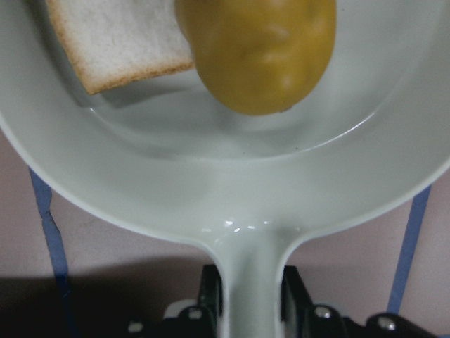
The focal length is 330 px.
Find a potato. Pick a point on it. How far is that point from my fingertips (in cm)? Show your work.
Where the fingertips would meet: at (250, 286), depth: about 16.0 cm
Potato: at (256, 53), depth: about 12.0 cm
Ahead = object depth - fingertip depth = 12.0 - 16.0 = -4.0 cm
Right of the fingertips: about -0.1 cm
Down from the fingertips: about -10.0 cm
Total distance = sqrt(ahead^2 + right^2 + down^2) = sqrt((-4.0)^2 + (-0.1)^2 + (-10.0)^2) = 10.8 cm
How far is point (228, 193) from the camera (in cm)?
17.3
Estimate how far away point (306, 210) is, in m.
0.156
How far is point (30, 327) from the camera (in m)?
0.239
